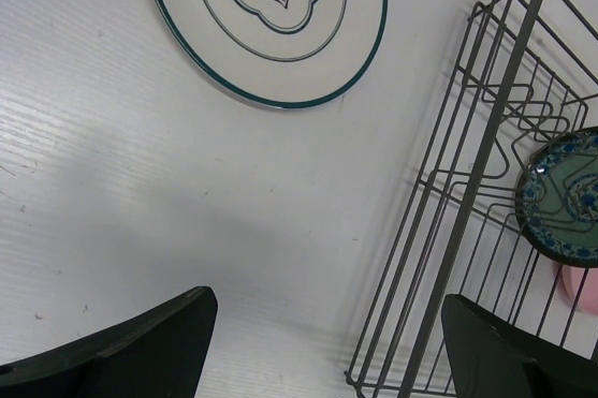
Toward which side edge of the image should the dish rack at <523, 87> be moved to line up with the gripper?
left
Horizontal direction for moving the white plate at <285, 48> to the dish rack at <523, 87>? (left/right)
right
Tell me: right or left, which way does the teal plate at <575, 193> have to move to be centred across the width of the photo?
left
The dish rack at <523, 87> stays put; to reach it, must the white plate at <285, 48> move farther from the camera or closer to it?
farther
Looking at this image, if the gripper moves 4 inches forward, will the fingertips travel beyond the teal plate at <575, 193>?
Nope.
